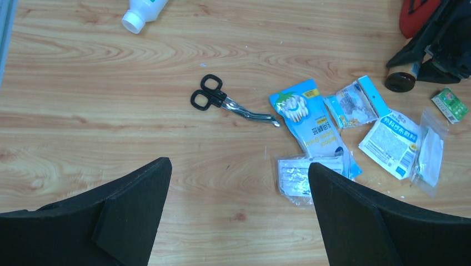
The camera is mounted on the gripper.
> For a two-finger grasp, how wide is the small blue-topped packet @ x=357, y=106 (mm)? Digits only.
69
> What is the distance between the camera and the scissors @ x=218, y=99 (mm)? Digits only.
379
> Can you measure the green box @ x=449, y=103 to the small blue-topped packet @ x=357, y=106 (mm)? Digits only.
184
